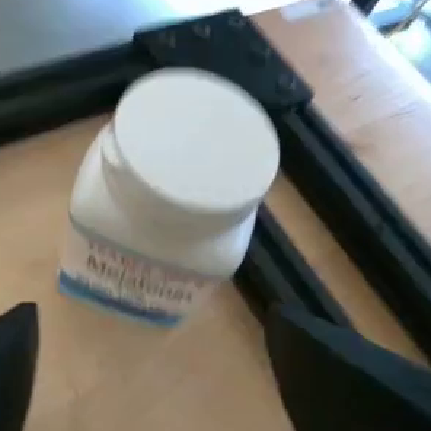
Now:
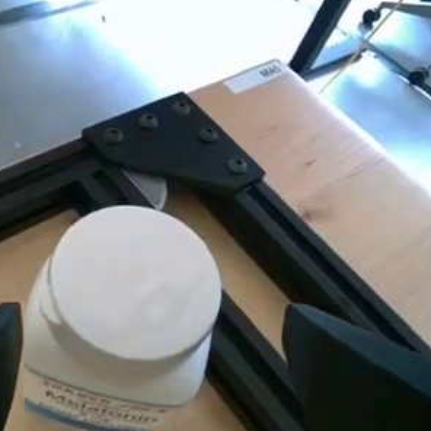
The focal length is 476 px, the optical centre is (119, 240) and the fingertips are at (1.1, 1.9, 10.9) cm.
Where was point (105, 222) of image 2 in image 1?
[165, 86]
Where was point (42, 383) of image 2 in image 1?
[87, 245]
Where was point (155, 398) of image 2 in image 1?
[195, 264]
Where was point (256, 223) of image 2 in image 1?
[300, 143]
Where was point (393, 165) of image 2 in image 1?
out of view
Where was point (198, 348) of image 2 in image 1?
[244, 221]
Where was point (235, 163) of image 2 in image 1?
[285, 82]
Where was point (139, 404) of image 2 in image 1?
[178, 271]
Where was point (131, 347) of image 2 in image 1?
[186, 196]
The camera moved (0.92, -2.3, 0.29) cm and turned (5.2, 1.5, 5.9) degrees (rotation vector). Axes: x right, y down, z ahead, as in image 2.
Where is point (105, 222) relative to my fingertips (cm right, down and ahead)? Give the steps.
Match in image 1: (165, 86)
Lens distortion: small
With the camera's turn undone = (165, 86) rotated by (-5.2, -1.5, -5.9) degrees = (138, 130)
Parallax in y = 130 - 222 = -92 px
Pixels from centre = 130 - 240 = -110 px
Depth = (focal length * move down - pixels from centre * move ahead) / parallax = (476 * (-2.3) - (-110) * 0.29) / (-92) = (-1094.8 - (-31.9)) / (-92) = -1062.9 / (-92) = 11.6 cm
Right of the camera = (x - centre x) * depth / focal length = (105 - 119) * 11.6 / 476 = -0.3 cm
Down from the camera = (y - centre y) * depth / focal length = (222 - 240) * 11.6 / 476 = -0.4 cm
From the fingertips = (right, down, depth) - fingertips = (-0.3, -0.4, 11.6) - (1.1, 1.9, 10.9) = (-1.4, -2.3, 0.7) cm
Between the fingers? no
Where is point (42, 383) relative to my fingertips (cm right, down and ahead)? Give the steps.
Match in image 1: (87, 245)
Lens distortion: small
With the camera's turn undone = (87, 245) rotated by (-5.2, -1.5, -5.9) degrees = (77, 292)
Parallax in y = 292 - 383 = -91 px
Pixels from centre = 292 - 240 = 52 px
Depth = (focal length * move down - pixels from centre * move ahead) / parallax = (476 * (-2.3) - 52 * 0.29) / (-91) = (-1094.8 - 15.08) / (-91) = -1109.88 / (-91) = 12.2 cm
Right of the camera = (x - centre x) * depth / focal length = (42 - 119) * 12.2 / 476 = -2.0 cm
Down from the camera = (y - centre y) * depth / focal length = (383 - 240) * 12.2 / 476 = 3.7 cm
From the fingertips = (right, down, depth) - fingertips = (-2.0, 3.7, 12.2) - (1.1, 1.9, 10.9) = (-3.1, 1.8, 1.3) cm
Between the fingers? no
